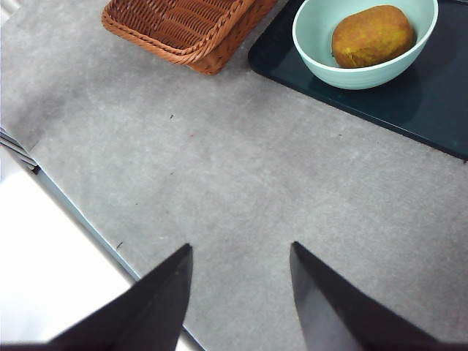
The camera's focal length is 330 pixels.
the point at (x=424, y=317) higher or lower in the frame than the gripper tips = lower
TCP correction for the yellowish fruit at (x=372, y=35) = 11.6cm right and 8.1cm up
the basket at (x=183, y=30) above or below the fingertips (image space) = above
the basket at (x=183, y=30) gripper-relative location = 7.5cm left, 9.2cm up and 37.9cm forward
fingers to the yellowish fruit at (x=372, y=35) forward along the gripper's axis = 21.0cm
